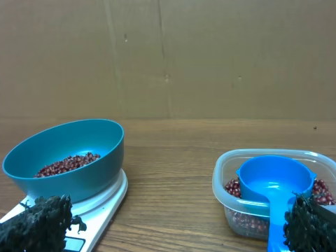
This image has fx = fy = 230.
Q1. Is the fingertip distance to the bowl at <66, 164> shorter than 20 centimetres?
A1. nope

